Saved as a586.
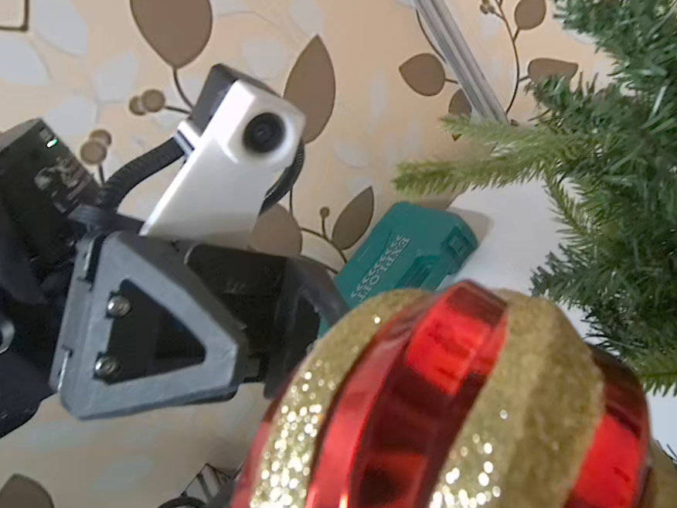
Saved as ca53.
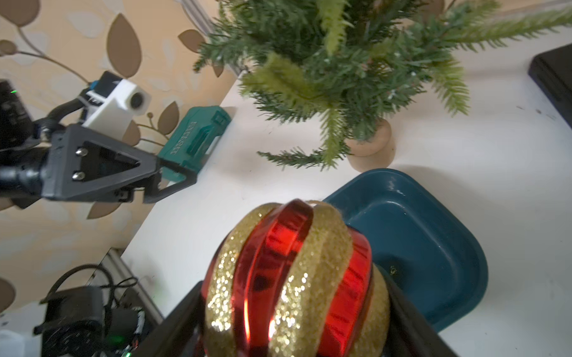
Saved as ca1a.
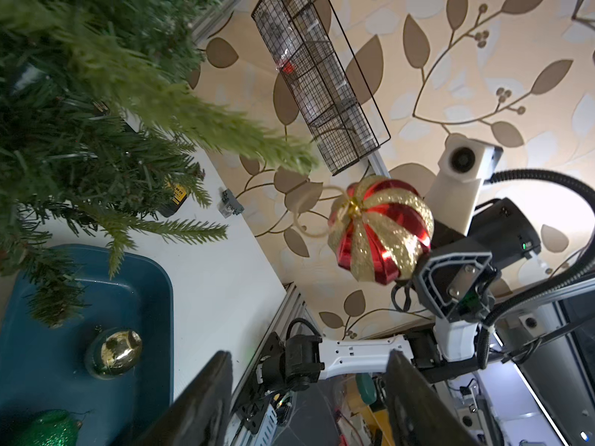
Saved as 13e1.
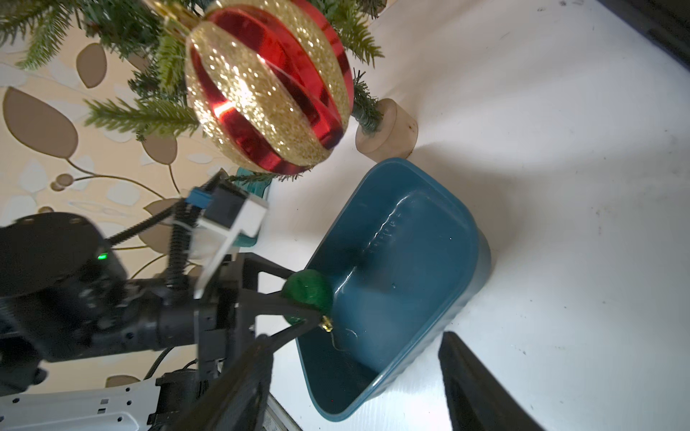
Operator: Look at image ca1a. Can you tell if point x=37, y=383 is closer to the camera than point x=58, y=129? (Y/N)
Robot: N
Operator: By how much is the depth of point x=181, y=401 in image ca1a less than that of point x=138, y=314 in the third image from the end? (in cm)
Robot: 36.5
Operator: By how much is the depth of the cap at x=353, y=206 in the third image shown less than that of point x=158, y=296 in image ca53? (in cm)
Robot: 29.4
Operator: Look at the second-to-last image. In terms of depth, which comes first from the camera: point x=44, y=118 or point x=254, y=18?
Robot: point x=44, y=118
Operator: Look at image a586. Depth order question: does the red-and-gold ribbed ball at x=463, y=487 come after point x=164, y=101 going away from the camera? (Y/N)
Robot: N
